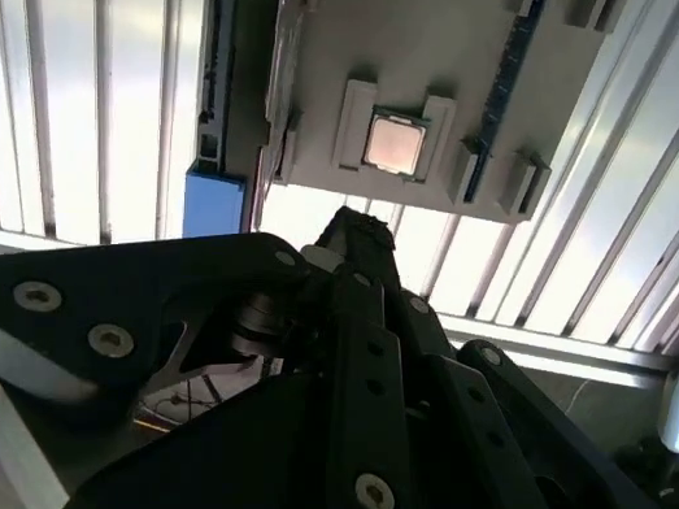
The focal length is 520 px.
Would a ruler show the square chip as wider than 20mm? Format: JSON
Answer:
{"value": true}
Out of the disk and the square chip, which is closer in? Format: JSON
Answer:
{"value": "disk"}
